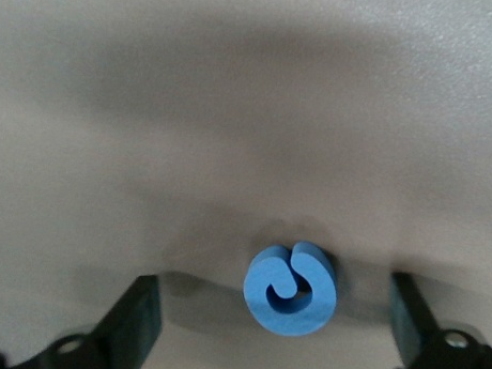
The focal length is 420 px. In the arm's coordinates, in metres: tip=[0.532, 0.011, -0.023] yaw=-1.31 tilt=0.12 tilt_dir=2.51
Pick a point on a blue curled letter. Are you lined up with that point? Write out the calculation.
Blue curled letter: pixel (290, 289)
Spot straight below the gripper: (274, 282)
Offset right in the image ≈ 0.009 m
Offset up in the image ≈ 0.010 m
Image right, in the arm's axes = (cos(yaw), sin(yaw)) = (cos(-1.31), sin(-1.31)) = (0.258, -0.966)
Image up, in the arm's axes = (-sin(yaw), cos(yaw)) = (0.966, 0.258)
Move = offset right × image right + offset up × image up = 0.009 × (0.258, -0.966) + 0.010 × (0.966, 0.258) = (0.012, -0.006) m
Target = tip + move = (0.532, 0.011) + (0.012, -0.006) = (0.544, 0.005) m
Distance to move = √(0.012² + (-0.006)²) = 0.013 m
Lined up (within 0.02 m)? 0.013 < 0.02, so yes
